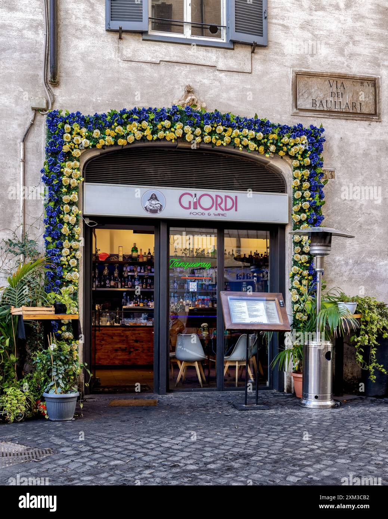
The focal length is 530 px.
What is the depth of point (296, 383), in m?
7.66
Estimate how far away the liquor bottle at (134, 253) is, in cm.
1000.8
